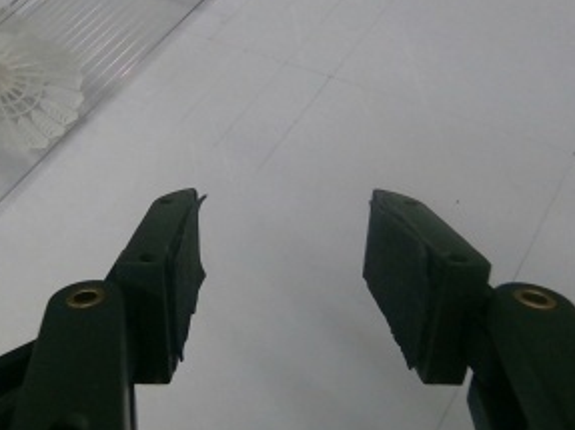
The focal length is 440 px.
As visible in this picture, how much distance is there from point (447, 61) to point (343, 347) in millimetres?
159

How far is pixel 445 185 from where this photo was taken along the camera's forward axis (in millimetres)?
198

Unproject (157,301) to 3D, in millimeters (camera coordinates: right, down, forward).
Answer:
(-23, 15, 74)

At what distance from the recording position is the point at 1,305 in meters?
0.202

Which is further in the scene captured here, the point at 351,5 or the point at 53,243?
the point at 351,5

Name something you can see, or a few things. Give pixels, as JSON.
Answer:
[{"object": "shuttlecock", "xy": [15, 85]}]

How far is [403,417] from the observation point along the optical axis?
0.510 feet

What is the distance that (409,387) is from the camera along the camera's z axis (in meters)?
0.160

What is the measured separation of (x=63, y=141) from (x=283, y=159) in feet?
0.454

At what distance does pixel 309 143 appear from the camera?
0.222 metres

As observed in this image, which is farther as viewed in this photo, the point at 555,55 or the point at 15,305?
the point at 555,55

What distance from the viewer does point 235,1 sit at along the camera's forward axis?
0.294 m

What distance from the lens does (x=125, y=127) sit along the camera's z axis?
0.820 ft

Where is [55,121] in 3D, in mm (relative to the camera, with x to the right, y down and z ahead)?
(-145, -59, 259)

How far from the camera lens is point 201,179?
22.1 centimetres

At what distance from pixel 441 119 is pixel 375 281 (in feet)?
0.461

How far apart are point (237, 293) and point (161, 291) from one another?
11.6 centimetres

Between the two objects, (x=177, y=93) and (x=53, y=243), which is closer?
(x=53, y=243)
